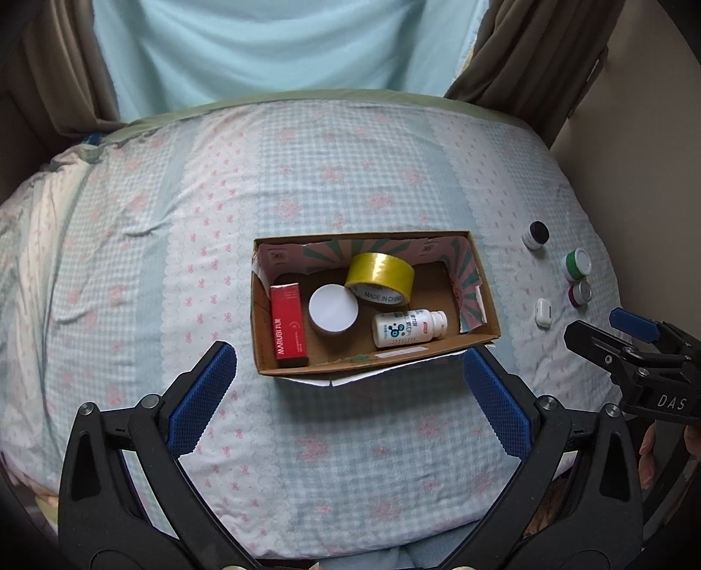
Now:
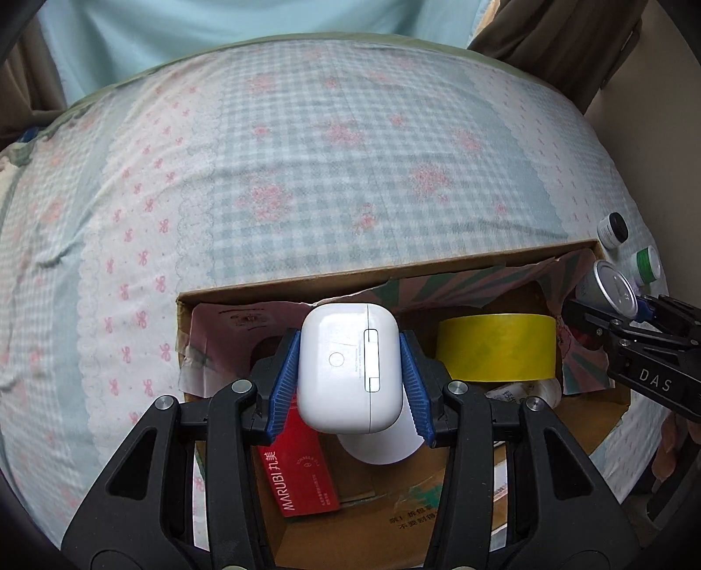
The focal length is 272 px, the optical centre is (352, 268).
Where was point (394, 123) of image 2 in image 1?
[365, 167]
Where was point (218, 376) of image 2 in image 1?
[263, 275]
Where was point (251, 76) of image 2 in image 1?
[279, 129]
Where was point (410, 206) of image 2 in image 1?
[364, 216]
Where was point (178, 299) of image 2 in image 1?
[255, 240]
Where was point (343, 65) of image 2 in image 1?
[339, 123]
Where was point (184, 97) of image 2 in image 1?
[235, 139]
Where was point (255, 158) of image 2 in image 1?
[282, 186]
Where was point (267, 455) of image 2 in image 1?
[276, 320]
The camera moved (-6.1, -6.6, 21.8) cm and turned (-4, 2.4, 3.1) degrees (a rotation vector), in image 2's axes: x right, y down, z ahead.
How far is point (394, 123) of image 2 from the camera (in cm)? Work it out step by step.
In image 1: (365, 167)
Lens distortion: too large to triangulate
Estimated depth ≈ 29.7 cm
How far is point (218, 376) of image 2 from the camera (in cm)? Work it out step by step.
In image 1: (263, 275)
Lens distortion: too large to triangulate
Estimated depth ≈ 12.4 cm
